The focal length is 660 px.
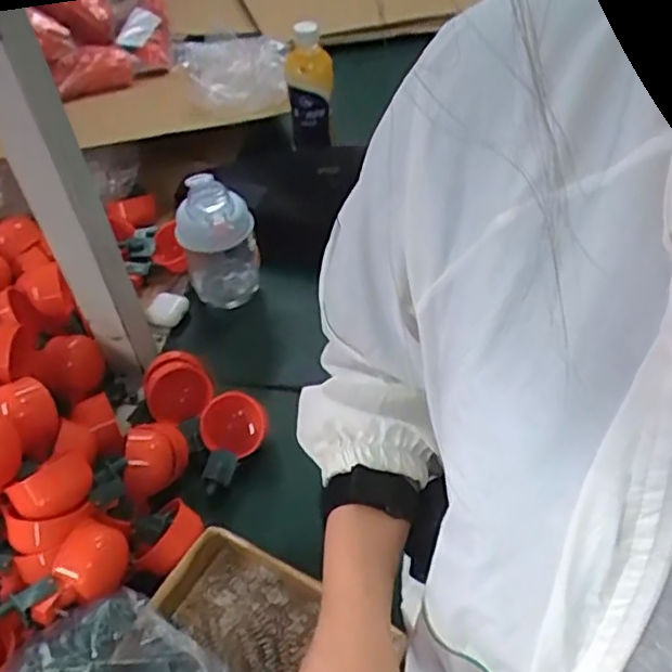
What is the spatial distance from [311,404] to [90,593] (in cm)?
25.1

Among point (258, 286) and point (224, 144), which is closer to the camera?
point (258, 286)

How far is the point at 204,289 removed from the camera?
81.5 cm

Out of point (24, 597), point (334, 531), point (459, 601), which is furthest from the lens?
point (24, 597)

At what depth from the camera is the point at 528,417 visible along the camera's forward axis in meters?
0.257

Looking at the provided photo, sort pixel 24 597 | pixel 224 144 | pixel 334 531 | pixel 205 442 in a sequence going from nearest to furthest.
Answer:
pixel 334 531, pixel 24 597, pixel 205 442, pixel 224 144

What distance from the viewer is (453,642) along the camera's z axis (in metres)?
0.354

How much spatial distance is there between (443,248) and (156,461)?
0.396 metres

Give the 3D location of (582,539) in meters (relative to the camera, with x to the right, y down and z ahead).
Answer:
(0.093, 0.077, 0.252)

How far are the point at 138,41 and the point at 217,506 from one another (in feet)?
2.814

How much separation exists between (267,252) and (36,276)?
0.860 ft

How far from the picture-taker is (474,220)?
277 mm

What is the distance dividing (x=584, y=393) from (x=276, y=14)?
0.921 m

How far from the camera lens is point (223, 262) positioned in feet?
2.583

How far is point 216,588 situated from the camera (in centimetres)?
56.6

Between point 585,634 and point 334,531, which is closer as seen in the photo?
point 585,634

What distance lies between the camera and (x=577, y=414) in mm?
245

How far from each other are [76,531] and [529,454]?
39.6 cm

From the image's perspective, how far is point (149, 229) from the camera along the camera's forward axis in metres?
0.846

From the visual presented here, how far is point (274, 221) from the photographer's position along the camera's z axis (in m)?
0.828

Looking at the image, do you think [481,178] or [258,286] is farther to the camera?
[258,286]

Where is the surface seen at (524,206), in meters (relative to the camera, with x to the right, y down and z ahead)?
(0.070, -0.048, 0.246)

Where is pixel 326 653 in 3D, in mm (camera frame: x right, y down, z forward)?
(-5, 165, 345)
